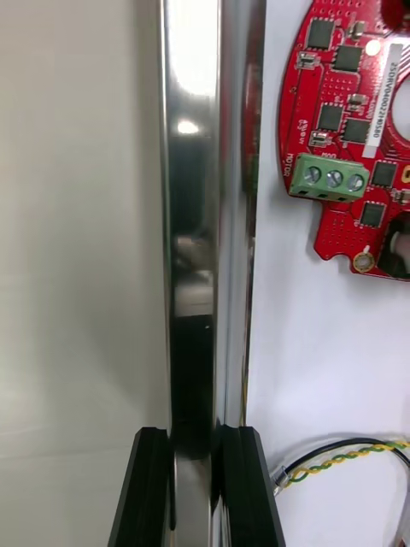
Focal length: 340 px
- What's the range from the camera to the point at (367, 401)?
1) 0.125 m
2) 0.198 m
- 1
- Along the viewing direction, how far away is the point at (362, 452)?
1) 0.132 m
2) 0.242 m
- 1
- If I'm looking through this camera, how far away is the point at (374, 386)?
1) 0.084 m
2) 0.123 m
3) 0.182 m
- 2
